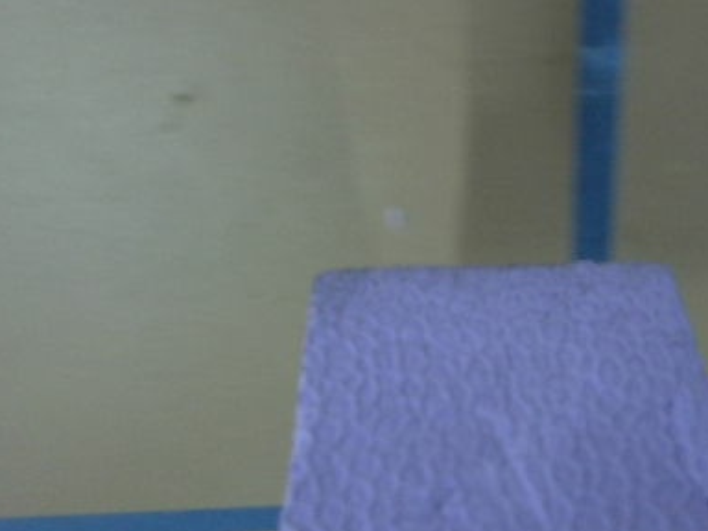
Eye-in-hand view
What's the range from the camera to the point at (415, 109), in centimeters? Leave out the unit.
19.2

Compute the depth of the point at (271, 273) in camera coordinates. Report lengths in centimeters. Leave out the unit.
21.7

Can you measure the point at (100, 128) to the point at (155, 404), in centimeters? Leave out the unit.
8.1

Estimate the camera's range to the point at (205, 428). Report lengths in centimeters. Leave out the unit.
24.5

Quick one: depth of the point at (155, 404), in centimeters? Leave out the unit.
24.1

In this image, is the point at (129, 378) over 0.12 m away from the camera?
yes

